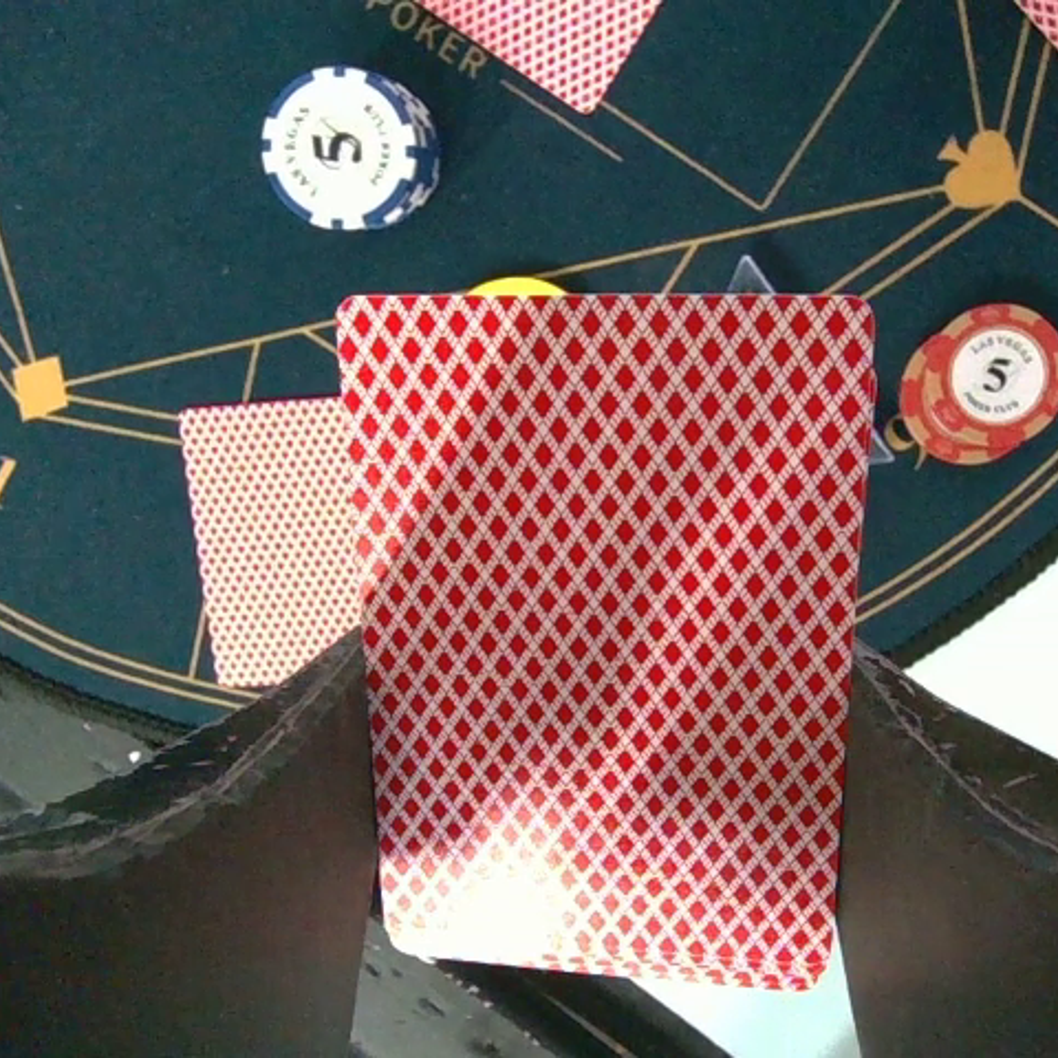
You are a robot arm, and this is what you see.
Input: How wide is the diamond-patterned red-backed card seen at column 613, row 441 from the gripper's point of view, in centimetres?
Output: My estimate is 6.2 cm.
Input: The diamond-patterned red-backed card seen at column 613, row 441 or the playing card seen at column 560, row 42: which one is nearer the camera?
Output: The diamond-patterned red-backed card, it seems.
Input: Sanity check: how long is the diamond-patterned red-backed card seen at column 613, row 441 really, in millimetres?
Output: Approximately 90 mm.
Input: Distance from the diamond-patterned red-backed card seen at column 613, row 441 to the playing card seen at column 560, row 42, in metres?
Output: 0.201 m
